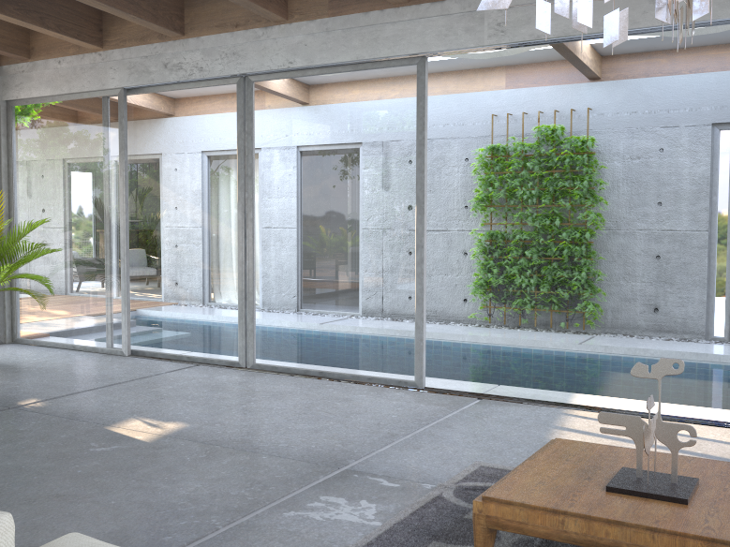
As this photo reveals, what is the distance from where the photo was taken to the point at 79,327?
8.80 meters

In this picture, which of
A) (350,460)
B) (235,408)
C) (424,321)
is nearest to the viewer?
(350,460)

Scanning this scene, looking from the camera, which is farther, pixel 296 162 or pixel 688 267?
pixel 688 267

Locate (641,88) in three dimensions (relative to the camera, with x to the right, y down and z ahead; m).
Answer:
(3.25, -2.18, 9.95)

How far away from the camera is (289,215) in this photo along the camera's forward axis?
24.6ft

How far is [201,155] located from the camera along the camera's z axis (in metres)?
7.96

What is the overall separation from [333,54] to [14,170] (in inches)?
169

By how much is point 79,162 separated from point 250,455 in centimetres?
493

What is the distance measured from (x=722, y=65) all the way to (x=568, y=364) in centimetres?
399

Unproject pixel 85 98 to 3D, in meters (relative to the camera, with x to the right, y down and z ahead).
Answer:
(-2.92, -1.83, 8.56)

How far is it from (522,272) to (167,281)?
15.1 ft

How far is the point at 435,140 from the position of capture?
36.9 ft

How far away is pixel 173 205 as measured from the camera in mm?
8162

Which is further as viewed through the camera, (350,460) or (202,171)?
(202,171)

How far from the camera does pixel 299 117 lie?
291 inches

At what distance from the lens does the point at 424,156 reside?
6.82 meters

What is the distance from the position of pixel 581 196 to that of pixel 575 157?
0.48m

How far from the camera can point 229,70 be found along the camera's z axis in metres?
7.57

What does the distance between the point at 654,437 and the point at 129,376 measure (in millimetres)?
5169

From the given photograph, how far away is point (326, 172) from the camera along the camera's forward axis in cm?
729

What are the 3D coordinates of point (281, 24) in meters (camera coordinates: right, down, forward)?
(-0.73, -2.18, 7.24)

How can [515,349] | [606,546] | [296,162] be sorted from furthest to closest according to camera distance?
[515,349], [296,162], [606,546]

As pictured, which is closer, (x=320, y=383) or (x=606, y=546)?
(x=606, y=546)
